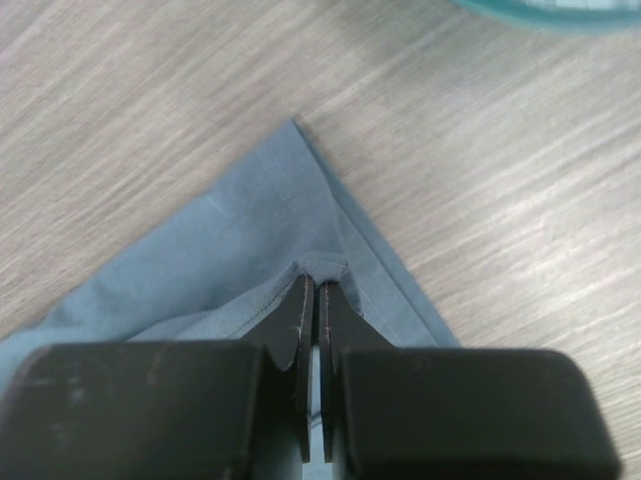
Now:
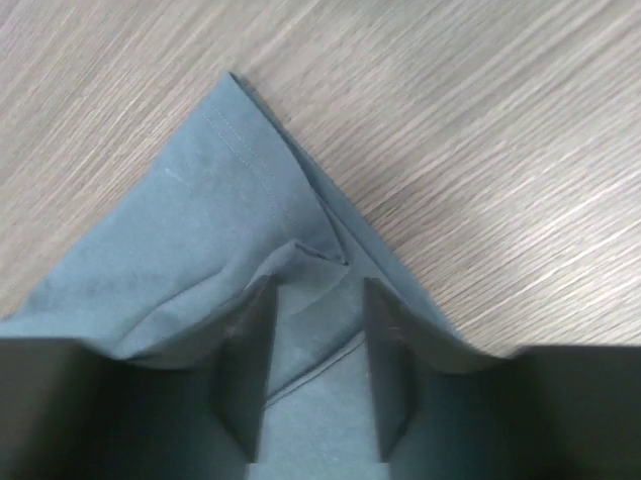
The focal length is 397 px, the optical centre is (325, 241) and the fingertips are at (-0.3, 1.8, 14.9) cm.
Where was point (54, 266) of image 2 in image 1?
[80, 282]
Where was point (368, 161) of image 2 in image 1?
[420, 222]
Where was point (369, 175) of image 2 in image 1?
[420, 236]
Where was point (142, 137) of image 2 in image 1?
[189, 167]
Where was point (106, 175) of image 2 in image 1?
[146, 199]
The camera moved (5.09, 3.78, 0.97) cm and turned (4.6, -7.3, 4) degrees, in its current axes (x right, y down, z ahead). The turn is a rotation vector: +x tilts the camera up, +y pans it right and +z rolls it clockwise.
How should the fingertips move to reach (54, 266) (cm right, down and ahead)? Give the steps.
Same point in image 1: (80, 282)
Lens distortion: small
Without the rotation = (80, 282) rotated by (-4.6, 7.3, -4) degrees = (147, 325)
Disparity in x = 147 − 54 = 93 px
Pixels from centre = 147 − 325 = -178 px
Depth = (focal length × move right − pixels from centre × move ahead) ÷ disparity = (397 × 5.09 − (-178) × 0.97) ÷ 93 = (2020.73 − (-172.66)) ÷ 93 = 2193.39 ÷ 93 = 23.6 cm
Right of the camera ≈ -16.3 cm
Down from the camera ≈ 1.5 cm
From the fingertips = (right, down, depth) − fingertips = (-16.3, 1.5, 23.6) − (-0.3, 1.8, 14.9) = (-16.0, -0.3, 8.7) cm
Would the fingertips close on that exact spot? no
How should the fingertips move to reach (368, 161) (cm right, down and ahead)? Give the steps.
Same point in image 1: (420, 222)
Lens distortion: small
Without the rotation = (420, 222) rotated by (-4.6, 7.3, -4) degrees = (475, 245)
Disparity in x = 475 − 368 = 107 px
Pixels from centre = 475 − 325 = 150 px
Depth = (focal length × move right − pixels from centre × move ahead) ÷ disparity = (397 × 5.09 − 150 × 0.97) ÷ 107 = (2020.73 − 145.5) ÷ 107 = 1875.23 ÷ 107 = 17.5 cm
Right of the camera = (x − centre x) × depth ÷ focal length = (368 − 325) × 17.5 ÷ 397 = 1.9 cm
Down from the camera = (y − centre y) × depth ÷ focal length = (161 − 241) × 17.5 ÷ 397 = -3.5 cm
From the fingertips = (right, down, depth) − fingertips = (1.9, -3.5, 17.5) − (-0.3, 1.8, 14.9) = (2.2, -5.3, 2.6) cm
Would the fingertips close on that exact spot? no
